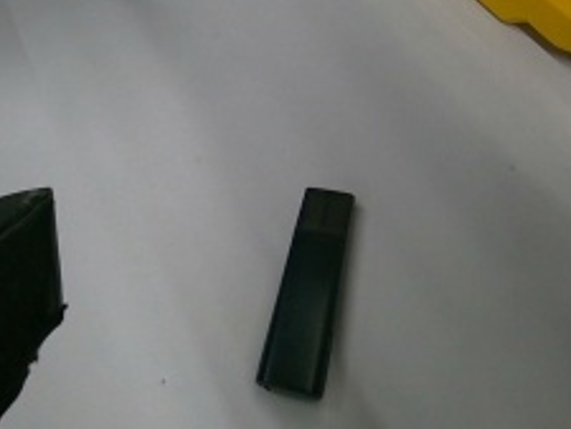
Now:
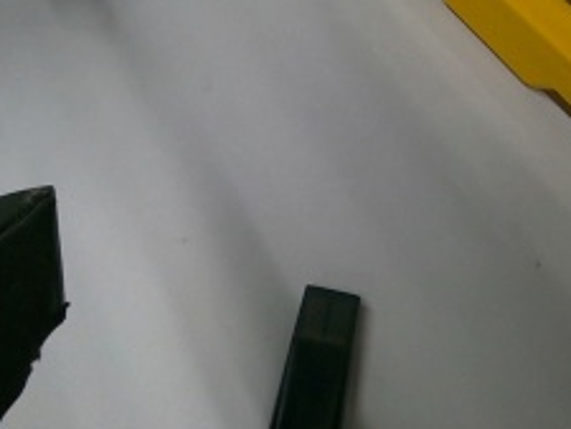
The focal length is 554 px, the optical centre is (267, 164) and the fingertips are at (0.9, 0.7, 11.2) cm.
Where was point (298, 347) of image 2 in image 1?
[297, 241]
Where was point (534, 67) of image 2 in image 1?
[507, 3]
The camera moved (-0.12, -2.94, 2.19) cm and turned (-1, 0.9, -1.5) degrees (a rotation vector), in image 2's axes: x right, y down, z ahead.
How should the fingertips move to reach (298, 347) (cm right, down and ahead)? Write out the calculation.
In image 1: (297, 241)
Lens distortion: small
Corrected for the turn = (297, 241) rotated by (1, -0.9, 1.5) degrees = (286, 232)
Shift in y = 232 - 347 = -115 px
Pixels from centre = 232 - 164 = 68 px
Depth = (focal length × move down - pixels from centre × move ahead) / shift = (554 × (-2.94) - 68 × 2.19) / (-115) = (-1628.76 - 148.92) / (-115) = -1777.68 / (-115) = 15.5 cm
Right of the camera = (x - centre x) × depth / focal length = (298 - 267) × 15.5 / 554 = 0.9 cm
Down from the camera = (y - centre y) × depth / focal length = (347 - 164) × 15.5 / 554 = 5.1 cm
From the fingertips = (right, down, depth) - fingertips = (0.9, 5.1, 15.5) - (0.9, 0.7, 11.2) = (0.0, 4.4, 4.3) cm
Is that point where the fingertips would close? no
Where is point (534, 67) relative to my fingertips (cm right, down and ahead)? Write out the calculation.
In image 1: (507, 3)
Lens distortion: small
Corrected for the turn = (507, 3) rotated by (1, -0.9, 1.5) degrees = (502, 0)
Shift in y = 0 - 67 = -67 px
Pixels from centre = 0 - 164 = -164 px
Depth = (focal length × move down - pixels from centre × move ahead) / shift = (554 × (-2.94) - (-164) × 2.19) / (-67) = (-1628.76 - (-359.16)) / (-67) = -1269.6 / (-67) = 18.9 cm
Right of the camera = (x - centre x) × depth / focal length = (534 - 267) × 18.9 / 554 = 9.1 cm
Down from the camera = (y - centre y) × depth / focal length = (67 - 164) × 18.9 / 554 = -3.3 cm
From the fingertips = (right, down, depth) - fingertips = (9.1, -3.3, 18.9) - (0.9, 0.7, 11.2) = (8.2, -4.0, 7.7) cm
Is that point where the fingertips would close? no
